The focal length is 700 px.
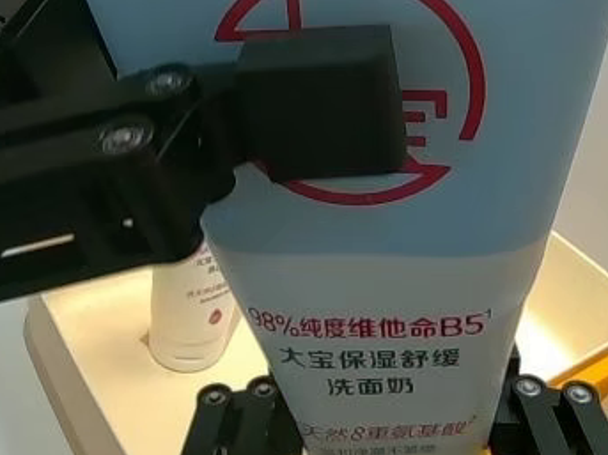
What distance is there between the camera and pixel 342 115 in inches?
3.53

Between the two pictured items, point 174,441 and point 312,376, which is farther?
point 174,441

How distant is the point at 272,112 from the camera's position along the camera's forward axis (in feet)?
0.299

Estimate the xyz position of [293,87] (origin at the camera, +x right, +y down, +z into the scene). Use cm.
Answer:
(-0.1, -1.8, 8.8)

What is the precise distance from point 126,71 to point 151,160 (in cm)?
2.2

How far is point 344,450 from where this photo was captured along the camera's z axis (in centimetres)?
15.1

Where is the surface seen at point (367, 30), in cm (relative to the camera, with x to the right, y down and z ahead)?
(0.8, -2.5, 8.8)

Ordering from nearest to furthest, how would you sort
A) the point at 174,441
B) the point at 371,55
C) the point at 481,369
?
the point at 371,55 → the point at 481,369 → the point at 174,441

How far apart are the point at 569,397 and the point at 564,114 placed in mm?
76

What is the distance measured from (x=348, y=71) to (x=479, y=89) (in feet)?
0.069

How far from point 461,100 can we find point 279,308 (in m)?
0.053

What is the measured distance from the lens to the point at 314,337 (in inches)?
5.19

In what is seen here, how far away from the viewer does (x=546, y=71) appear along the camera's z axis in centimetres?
9.2

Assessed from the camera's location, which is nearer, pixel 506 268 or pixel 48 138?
pixel 48 138

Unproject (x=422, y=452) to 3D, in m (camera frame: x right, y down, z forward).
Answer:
(0.025, 0.048, 0.149)

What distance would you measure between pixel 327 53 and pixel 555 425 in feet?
0.323

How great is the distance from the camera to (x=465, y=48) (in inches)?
3.59

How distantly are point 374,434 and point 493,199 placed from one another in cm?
6.5

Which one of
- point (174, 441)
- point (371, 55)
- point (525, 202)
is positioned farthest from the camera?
point (174, 441)

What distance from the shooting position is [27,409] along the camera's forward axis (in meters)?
0.402

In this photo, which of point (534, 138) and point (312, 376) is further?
point (312, 376)

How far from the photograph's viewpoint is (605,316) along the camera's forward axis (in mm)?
468

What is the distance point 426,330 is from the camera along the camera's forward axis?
127 mm
